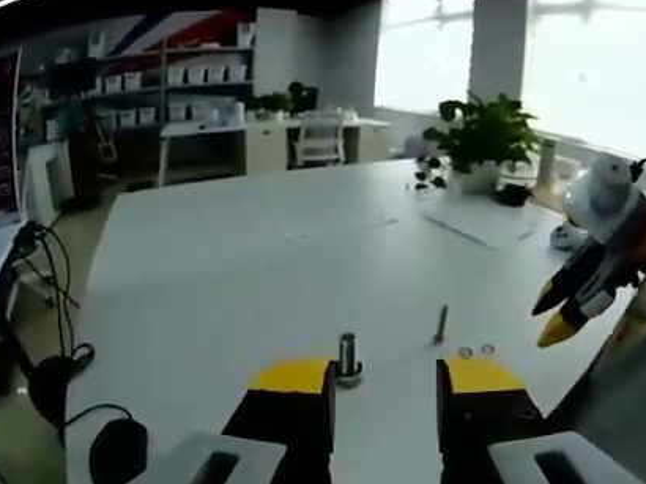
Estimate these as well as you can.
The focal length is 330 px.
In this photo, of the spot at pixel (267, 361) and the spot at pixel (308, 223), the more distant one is the spot at pixel (308, 223).
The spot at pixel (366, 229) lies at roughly 794mm from the camera.
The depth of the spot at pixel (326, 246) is 714mm.
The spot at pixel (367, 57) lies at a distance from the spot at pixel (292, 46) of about 1443mm.
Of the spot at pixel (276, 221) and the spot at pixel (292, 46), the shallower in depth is the spot at pixel (276, 221).
